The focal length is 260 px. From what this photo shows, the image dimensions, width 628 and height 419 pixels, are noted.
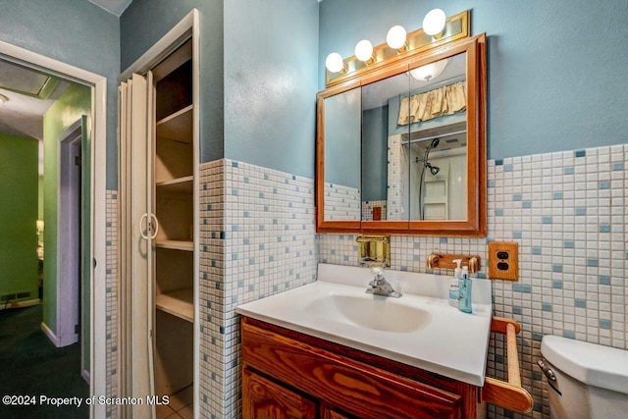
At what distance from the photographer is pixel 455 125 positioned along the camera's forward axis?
3.48 ft

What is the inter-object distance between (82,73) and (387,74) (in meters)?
1.55

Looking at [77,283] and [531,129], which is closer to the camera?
[531,129]

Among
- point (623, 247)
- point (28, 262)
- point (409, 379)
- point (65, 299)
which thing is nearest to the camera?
point (409, 379)

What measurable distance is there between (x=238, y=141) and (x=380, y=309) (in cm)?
90

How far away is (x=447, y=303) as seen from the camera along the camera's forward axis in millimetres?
1014

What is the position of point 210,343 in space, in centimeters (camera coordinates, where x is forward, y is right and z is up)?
(100, -40, -52)

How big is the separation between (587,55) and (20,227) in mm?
5114

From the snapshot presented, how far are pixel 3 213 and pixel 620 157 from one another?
16.8ft

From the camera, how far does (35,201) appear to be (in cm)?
326

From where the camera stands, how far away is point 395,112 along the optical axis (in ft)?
3.97

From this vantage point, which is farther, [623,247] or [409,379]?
[623,247]

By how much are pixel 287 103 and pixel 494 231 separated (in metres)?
1.05

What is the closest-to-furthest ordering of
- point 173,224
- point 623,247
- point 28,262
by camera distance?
1. point 623,247
2. point 173,224
3. point 28,262

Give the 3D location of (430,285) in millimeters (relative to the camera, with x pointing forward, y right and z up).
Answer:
(1098, 492, -320)

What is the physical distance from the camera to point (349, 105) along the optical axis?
1354mm

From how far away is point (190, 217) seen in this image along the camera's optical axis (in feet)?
5.54

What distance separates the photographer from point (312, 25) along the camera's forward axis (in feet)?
4.67

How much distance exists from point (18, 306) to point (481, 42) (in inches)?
210

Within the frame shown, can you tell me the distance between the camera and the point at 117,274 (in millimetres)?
1431

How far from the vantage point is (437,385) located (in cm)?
60

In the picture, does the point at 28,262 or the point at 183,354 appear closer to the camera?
the point at 183,354

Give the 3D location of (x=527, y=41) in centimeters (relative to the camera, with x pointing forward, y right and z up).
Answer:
(94, 78, 61)
